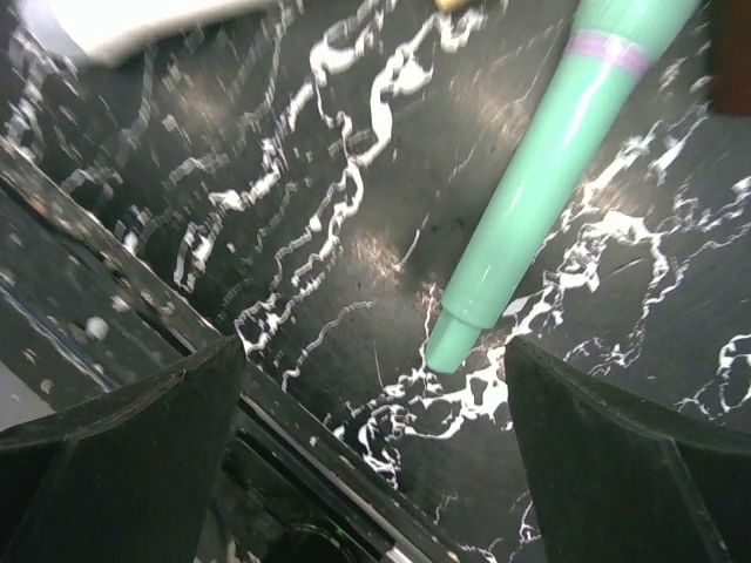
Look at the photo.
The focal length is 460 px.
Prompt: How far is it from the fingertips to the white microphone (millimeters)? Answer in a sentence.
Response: The white microphone is 240 mm away.

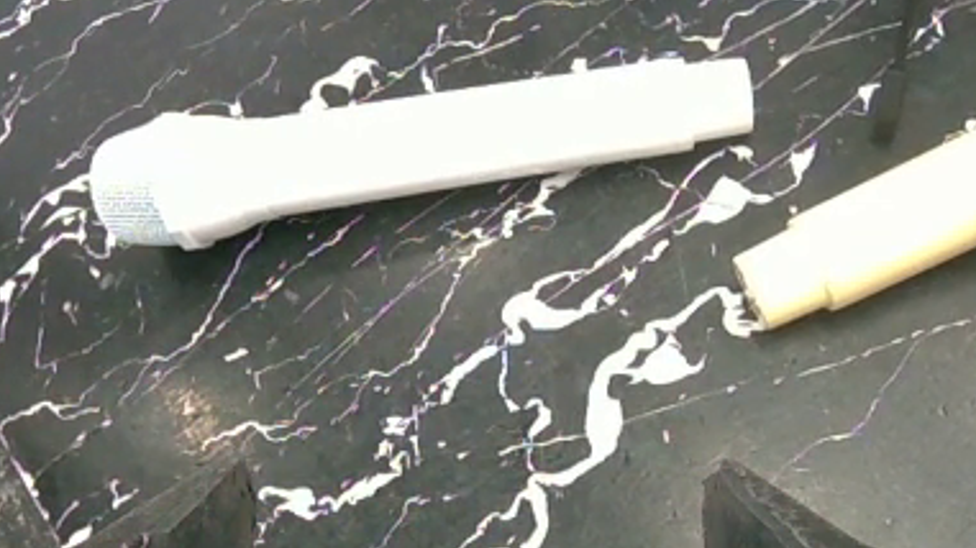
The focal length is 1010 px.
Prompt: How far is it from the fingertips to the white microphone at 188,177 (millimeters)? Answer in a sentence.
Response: The white microphone at 188,177 is 237 mm away.

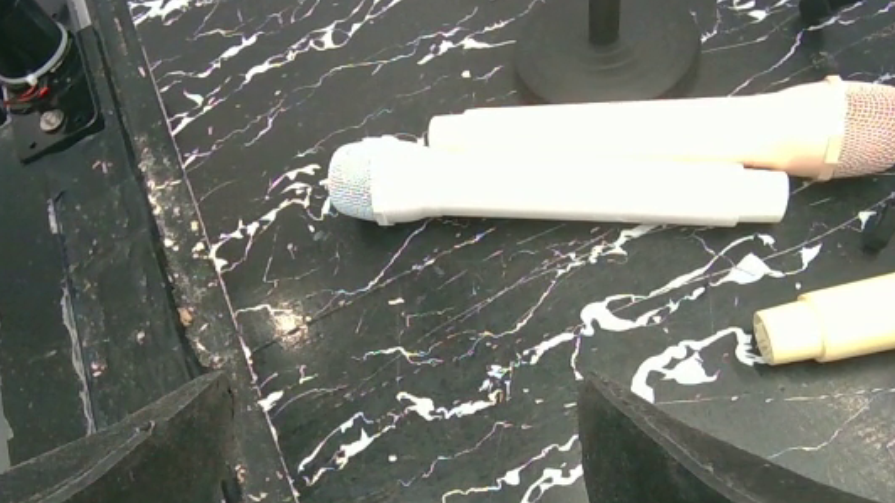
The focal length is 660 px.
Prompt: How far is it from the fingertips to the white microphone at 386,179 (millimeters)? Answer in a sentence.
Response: The white microphone at 386,179 is 219 mm away.

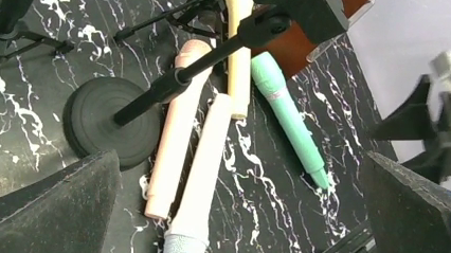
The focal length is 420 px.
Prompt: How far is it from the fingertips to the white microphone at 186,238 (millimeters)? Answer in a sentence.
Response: The white microphone at 186,238 is 321 mm away.

